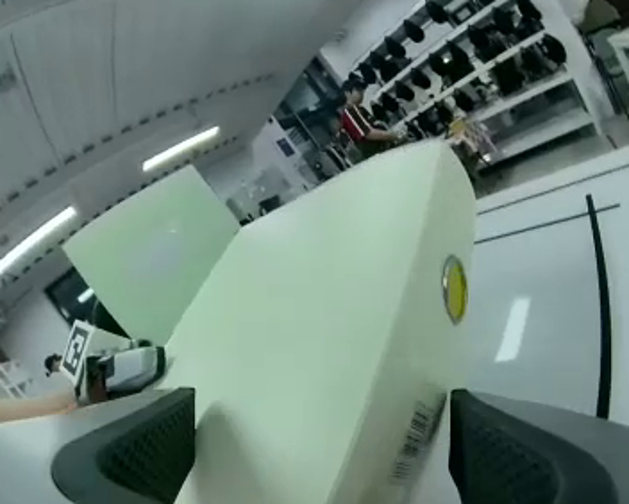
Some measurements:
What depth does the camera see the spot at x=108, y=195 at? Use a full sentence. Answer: The spot at x=108, y=195 is at a depth of 365cm.
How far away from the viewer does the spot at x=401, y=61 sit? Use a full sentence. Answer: The range from the camera to the spot at x=401, y=61 is 251cm.
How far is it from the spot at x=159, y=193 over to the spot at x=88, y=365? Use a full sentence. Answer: distance from the spot at x=159, y=193 to the spot at x=88, y=365 is roughly 28cm
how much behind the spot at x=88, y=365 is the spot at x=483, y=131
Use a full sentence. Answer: The additional distance from the camera to the spot at x=483, y=131, beyond the spot at x=88, y=365, is 196cm.
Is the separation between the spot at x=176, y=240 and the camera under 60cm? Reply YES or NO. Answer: YES.
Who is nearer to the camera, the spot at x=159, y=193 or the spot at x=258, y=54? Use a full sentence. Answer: Between the spot at x=159, y=193 and the spot at x=258, y=54, the lens is nearest to the spot at x=159, y=193.
